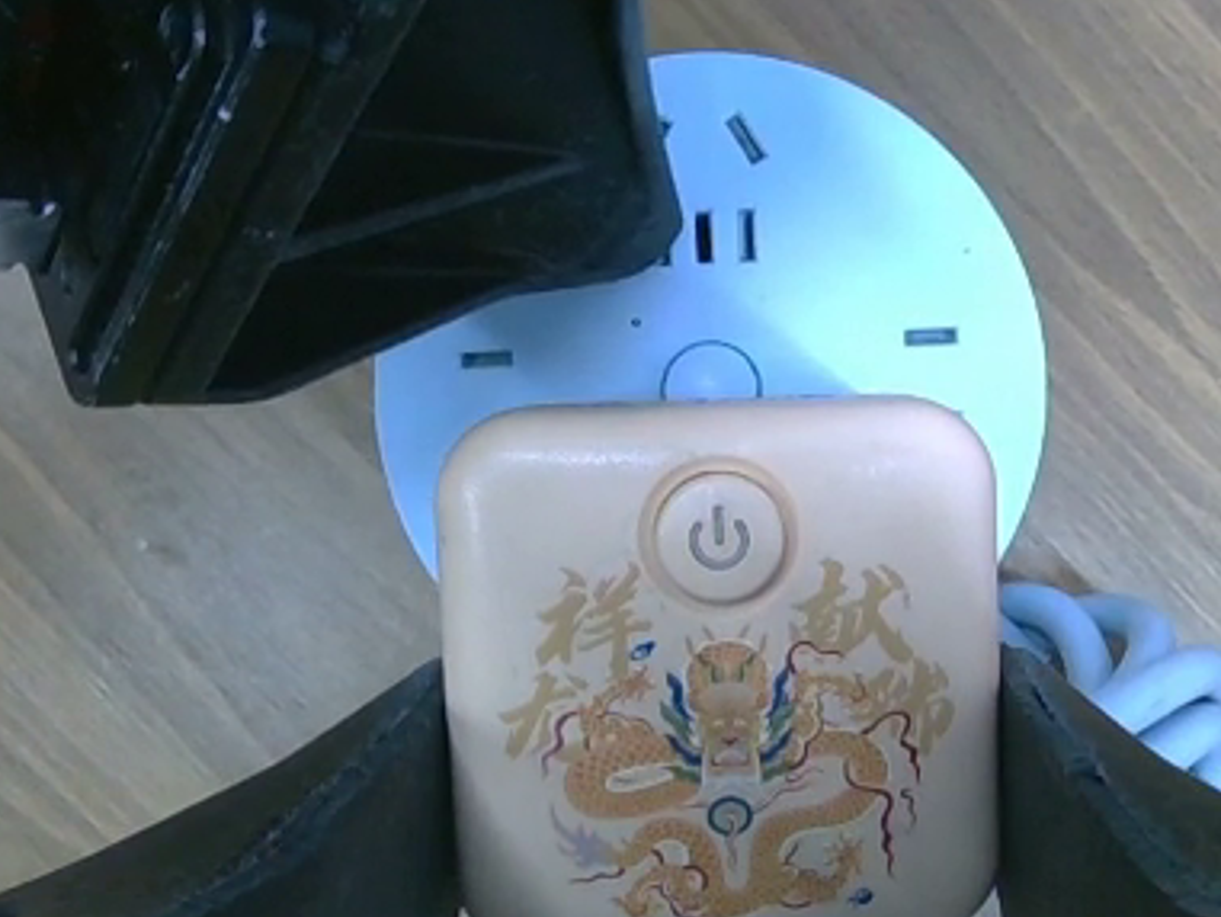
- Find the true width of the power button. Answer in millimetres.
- Around 13 millimetres.
